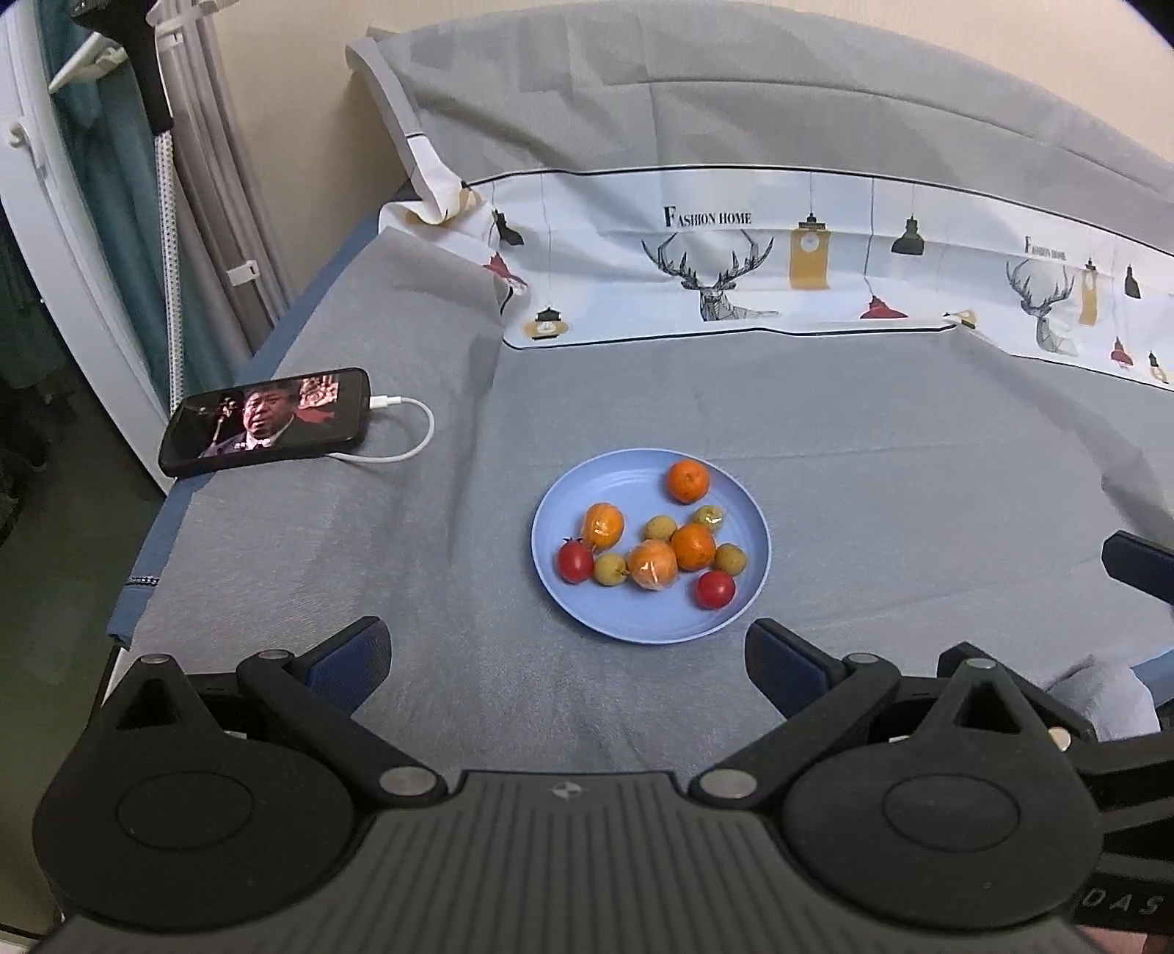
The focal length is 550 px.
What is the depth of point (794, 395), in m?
0.579
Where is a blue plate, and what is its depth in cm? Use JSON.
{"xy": [625, 478], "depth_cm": 50.1}
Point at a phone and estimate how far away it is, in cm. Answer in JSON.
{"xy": [312, 415], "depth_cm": 34.2}
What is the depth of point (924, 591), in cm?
40.7
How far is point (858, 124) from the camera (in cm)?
54.4
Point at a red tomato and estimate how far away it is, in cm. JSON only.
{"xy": [715, 588], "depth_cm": 40.5}
